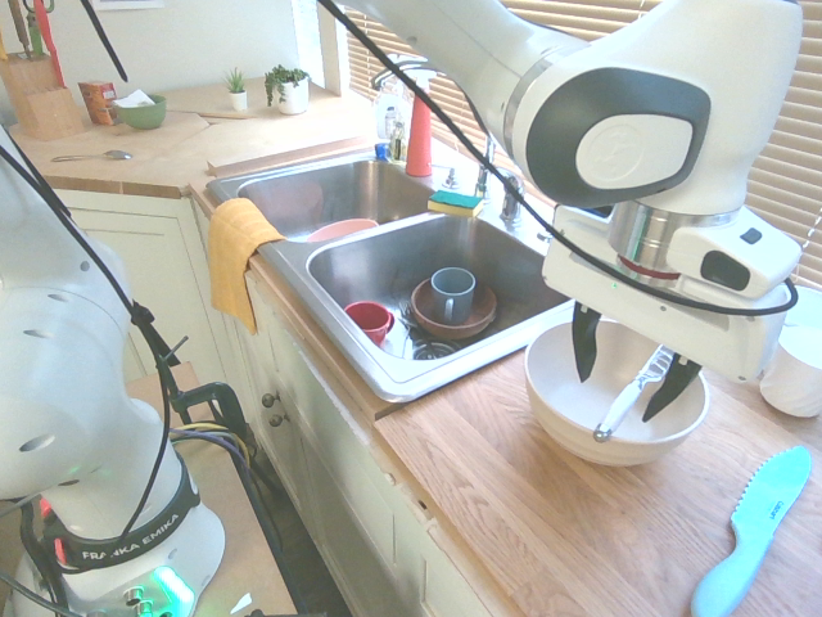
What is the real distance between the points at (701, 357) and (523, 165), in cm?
22.4
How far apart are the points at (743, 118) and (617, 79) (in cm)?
9.1
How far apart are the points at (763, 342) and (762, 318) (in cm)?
2.0
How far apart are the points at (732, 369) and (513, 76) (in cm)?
27.2
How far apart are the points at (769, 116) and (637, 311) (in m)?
0.17
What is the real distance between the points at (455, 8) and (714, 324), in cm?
29.7
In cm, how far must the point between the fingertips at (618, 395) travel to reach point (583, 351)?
5.6
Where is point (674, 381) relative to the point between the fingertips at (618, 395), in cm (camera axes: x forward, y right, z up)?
-7.0, 2.0, 2.4
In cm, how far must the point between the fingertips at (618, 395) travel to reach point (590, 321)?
8.6
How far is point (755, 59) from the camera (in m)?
0.29
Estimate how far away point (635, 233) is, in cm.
37.4
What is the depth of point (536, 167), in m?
0.31
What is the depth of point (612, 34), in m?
0.30
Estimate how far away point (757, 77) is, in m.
0.29
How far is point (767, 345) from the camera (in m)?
0.35
